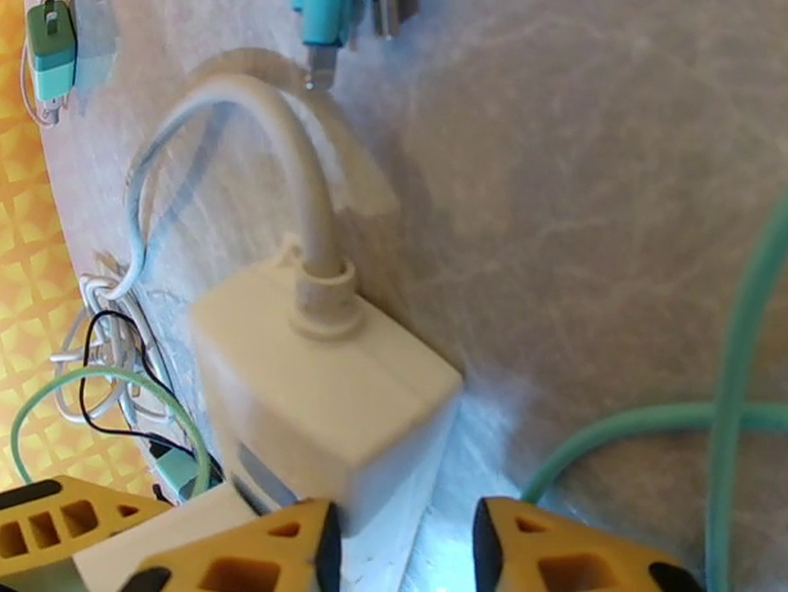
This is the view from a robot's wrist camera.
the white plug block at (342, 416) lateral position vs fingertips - left by 1.3 centimeters
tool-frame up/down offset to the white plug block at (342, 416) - up by 1.9 centimeters
